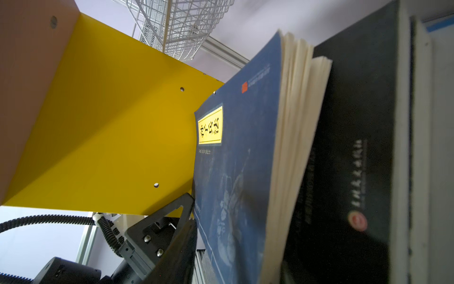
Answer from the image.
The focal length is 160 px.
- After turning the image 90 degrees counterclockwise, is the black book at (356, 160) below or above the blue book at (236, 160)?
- Above.
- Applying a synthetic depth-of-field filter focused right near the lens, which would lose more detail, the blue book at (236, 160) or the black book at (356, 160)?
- The blue book.
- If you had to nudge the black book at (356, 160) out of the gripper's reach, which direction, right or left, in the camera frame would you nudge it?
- Right.
